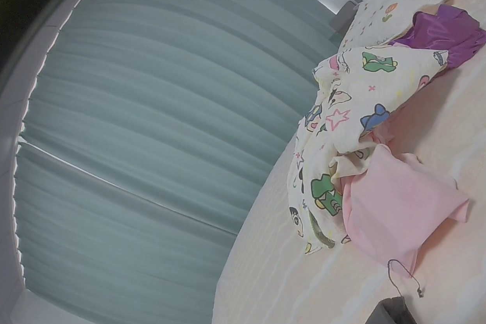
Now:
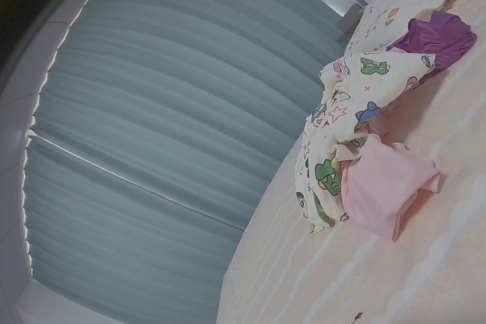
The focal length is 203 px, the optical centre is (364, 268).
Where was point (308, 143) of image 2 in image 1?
[301, 150]
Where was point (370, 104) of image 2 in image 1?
[378, 107]
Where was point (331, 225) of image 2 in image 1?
[331, 246]
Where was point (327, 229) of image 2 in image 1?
[326, 250]
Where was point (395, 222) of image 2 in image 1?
[413, 256]
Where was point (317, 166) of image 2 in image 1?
[314, 182]
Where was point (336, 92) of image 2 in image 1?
[334, 92]
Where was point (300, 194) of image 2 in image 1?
[294, 210]
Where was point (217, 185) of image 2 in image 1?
[208, 190]
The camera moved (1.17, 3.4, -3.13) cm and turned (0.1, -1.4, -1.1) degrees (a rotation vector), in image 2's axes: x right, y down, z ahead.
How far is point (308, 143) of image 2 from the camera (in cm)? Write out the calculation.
In image 1: (301, 150)
Lens distortion: too large to triangulate
Depth by eye ≈ 29.1 cm
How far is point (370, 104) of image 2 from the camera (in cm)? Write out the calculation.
In image 1: (378, 107)
Lens distortion: too large to triangulate
Depth by eye ≈ 17.4 cm
